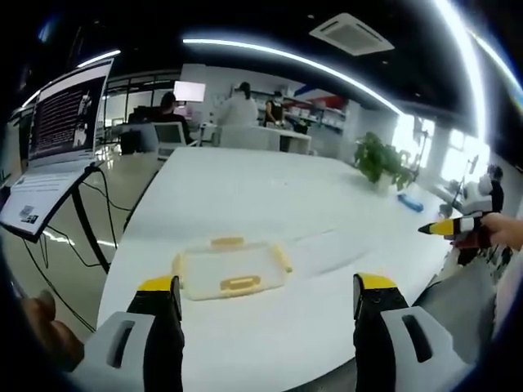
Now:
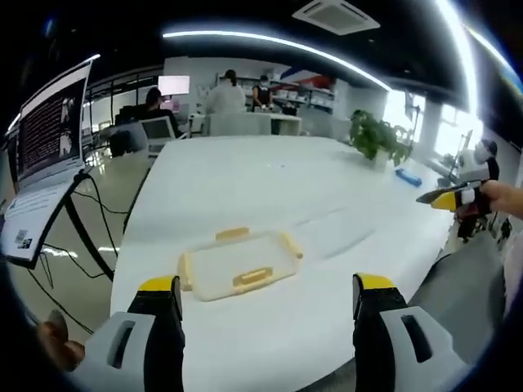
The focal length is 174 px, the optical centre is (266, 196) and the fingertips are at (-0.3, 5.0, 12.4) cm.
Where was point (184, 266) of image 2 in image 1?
[178, 266]
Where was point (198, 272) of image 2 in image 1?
[190, 273]
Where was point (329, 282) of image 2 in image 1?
[316, 297]
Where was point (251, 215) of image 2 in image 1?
[248, 226]
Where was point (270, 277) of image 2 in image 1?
[257, 285]
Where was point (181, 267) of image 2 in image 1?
[175, 266]
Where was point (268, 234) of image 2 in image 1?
[261, 246]
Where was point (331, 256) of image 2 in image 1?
[323, 273]
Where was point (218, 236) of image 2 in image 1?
[213, 242]
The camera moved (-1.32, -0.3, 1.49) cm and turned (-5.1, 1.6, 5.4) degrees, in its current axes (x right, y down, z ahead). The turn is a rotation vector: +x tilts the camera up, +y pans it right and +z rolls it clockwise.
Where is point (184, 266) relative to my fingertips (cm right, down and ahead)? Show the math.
In image 1: (178, 266)
Lens distortion: too large to triangulate
Depth ≈ 23.4 cm
Right of the camera ≈ -12.9 cm
Down from the camera ≈ 11.0 cm
Offset = (right, down, depth) − fingertips = (-12.9, 11.0, 23.4) − (-0.3, 5.0, 12.4) = (-12.6, 6.0, 11.0) cm
If I closed now, would that point be between the fingertips? no
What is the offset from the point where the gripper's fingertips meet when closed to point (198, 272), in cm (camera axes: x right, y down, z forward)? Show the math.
In image 1: (190, 273)
Lens distortion: too large to triangulate
Depth ≈ 24.0 cm
Right of the camera ≈ -10.7 cm
Down from the camera ≈ 12.0 cm
Offset = (right, down, depth) − fingertips = (-10.7, 12.0, 24.0) − (-0.3, 5.0, 12.4) = (-10.4, 7.0, 11.6) cm
If I closed now, would that point be between the fingertips? no
